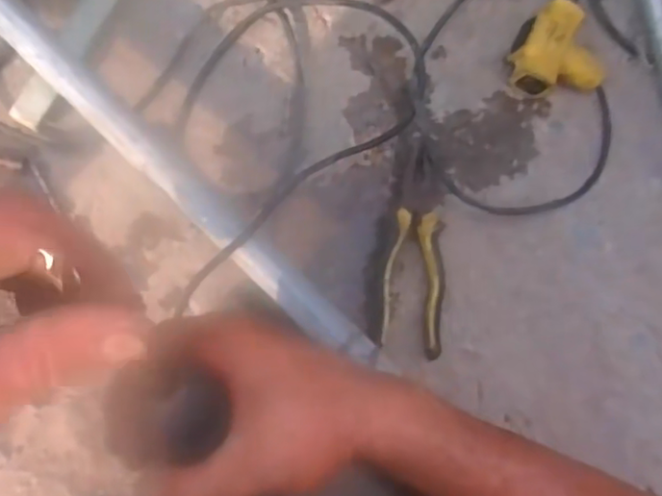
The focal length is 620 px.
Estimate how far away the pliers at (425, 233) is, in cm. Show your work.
Edge pixels: (429, 154), (423, 352)
Actual size parallel to the image plane ≈ 18.2 cm
Size in the image = √((429 - 423)² + (352 - 154)²) = 198 px
Depth = focal length × actual size / size in the image = 620 × 18.2 / 198 = 57.0 cm
